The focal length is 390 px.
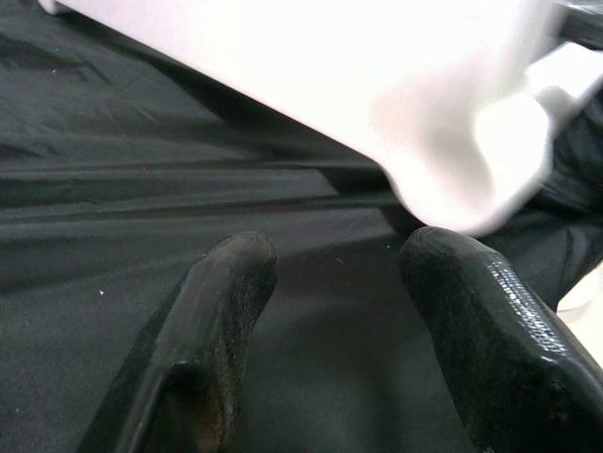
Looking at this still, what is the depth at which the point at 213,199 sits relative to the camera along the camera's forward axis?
205mm

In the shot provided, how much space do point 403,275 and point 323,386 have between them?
6.4 centimetres

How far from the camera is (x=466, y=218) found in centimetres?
16.4

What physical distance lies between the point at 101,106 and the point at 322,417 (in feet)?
0.809

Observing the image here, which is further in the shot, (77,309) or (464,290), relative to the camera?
(77,309)

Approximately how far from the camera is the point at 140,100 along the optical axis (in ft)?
0.880

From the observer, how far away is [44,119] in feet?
0.831

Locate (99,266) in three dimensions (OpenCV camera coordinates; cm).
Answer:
(-8.9, 1.8, 16.6)

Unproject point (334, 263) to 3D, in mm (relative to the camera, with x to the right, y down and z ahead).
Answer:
(14, 18, 181)

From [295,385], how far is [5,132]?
24.0 centimetres

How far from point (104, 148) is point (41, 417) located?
0.523 feet

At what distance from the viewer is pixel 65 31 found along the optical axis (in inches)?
12.57

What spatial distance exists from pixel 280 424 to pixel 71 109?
0.815 feet

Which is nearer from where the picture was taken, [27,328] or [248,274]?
[248,274]

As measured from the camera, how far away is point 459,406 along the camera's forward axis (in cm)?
7.4

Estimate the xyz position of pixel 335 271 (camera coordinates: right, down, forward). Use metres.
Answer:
(0.014, 0.022, 0.178)

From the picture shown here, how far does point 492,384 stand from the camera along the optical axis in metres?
0.063

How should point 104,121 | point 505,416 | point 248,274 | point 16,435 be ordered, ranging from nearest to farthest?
point 505,416
point 248,274
point 16,435
point 104,121

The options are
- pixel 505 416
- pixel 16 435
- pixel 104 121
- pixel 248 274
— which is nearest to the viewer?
pixel 505 416

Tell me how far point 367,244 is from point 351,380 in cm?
6.7

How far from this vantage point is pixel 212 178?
8.48 inches

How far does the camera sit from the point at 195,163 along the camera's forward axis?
0.743 feet

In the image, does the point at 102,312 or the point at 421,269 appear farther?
the point at 102,312
